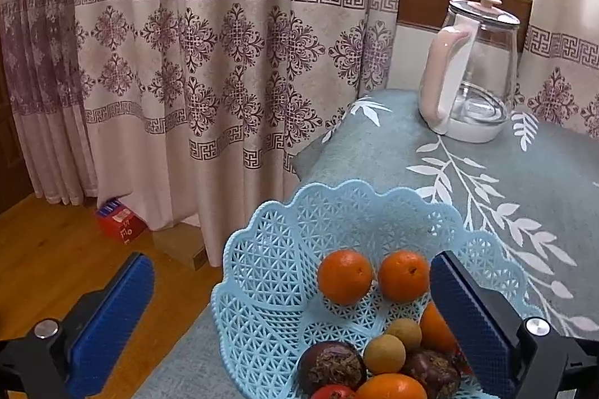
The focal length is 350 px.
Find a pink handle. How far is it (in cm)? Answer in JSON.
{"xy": [449, 41], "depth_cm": 37.0}
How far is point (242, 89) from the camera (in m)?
0.770
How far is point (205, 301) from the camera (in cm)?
101.4
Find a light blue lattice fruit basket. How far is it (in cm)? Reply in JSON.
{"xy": [269, 309], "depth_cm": 20.9}
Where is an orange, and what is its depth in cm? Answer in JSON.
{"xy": [343, 273], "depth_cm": 21.9}
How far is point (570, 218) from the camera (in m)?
0.312
